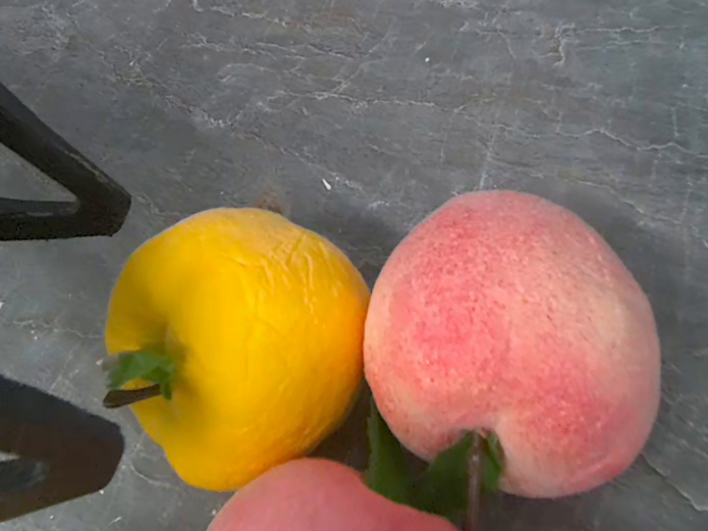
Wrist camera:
The surface at [94, 310] is how far from the camera?
Answer: 28.5 cm
The surface at [507, 478] is how far from the camera?
Answer: 18.1 cm
The surface at [489, 229] is how far from the camera?
Answer: 17.2 cm
